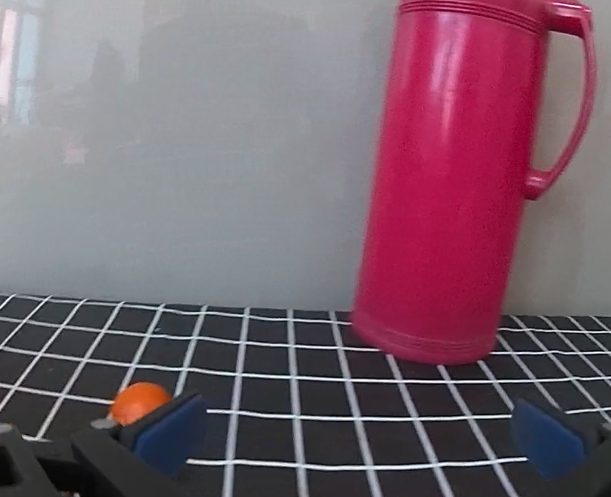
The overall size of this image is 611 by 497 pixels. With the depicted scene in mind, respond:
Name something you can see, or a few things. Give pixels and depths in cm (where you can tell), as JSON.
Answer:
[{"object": "checked bench", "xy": [373, 394], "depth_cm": 32.8}, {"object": "small orange citrus", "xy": [139, 401]}]

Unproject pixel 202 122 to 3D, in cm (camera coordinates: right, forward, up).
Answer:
(-9.8, 43.5, 11.8)

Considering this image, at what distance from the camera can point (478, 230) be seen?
1.172 ft

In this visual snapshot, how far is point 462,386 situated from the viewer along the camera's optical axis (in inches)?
13.63

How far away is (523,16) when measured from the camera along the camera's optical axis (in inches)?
12.14

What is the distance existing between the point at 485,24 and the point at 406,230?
0.572ft

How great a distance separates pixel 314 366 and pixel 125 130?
0.281m

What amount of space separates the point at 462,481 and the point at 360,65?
0.363m

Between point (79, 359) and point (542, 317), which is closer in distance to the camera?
point (79, 359)

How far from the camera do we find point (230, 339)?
1.281 ft

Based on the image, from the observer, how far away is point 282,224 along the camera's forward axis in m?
0.466

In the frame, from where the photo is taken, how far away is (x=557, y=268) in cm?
50.2

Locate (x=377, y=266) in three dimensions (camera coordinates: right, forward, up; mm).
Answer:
(61, 401, -15)

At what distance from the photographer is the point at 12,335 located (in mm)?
346

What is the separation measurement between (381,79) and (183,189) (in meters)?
0.215

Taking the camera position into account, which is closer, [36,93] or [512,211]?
[512,211]

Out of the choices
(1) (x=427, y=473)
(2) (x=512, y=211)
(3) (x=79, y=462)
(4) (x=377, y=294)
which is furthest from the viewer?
(4) (x=377, y=294)

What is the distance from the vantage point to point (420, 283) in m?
0.373
